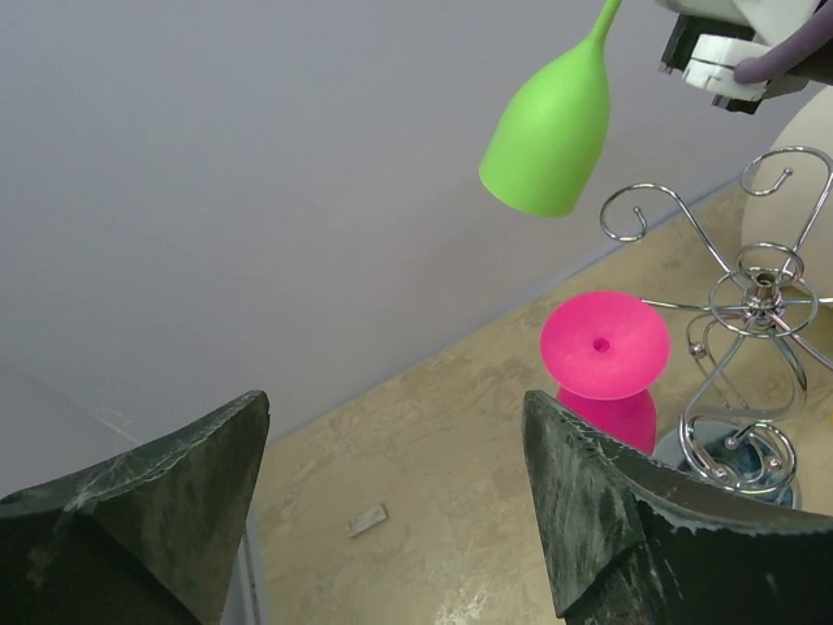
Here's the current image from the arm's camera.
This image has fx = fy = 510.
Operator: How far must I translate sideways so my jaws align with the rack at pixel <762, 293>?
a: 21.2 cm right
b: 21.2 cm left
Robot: a
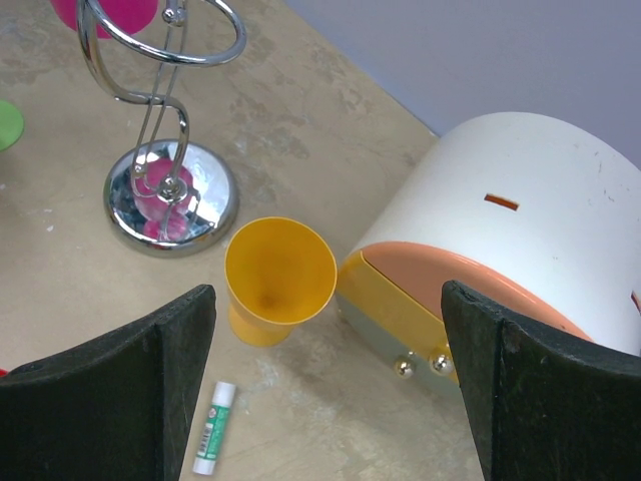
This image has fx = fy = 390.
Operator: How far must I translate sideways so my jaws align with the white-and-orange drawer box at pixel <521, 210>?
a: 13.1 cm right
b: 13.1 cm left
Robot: a
